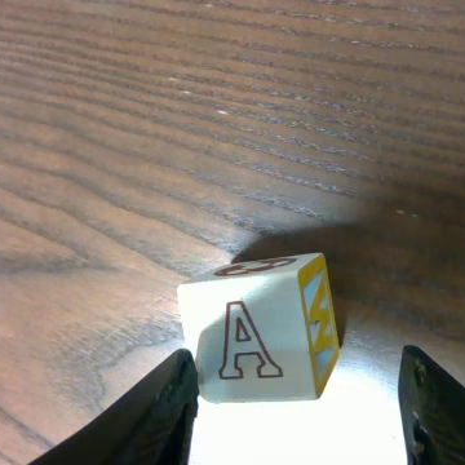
Query: Which vertical adjustment, up or down in the camera picture, aims the jaws straight at the block?
Result: Looks like up.
Query: what is distance of the block to the camera
Report lengths in centimetres. A rough figure will do.
Result: The block sits about 9 cm away.
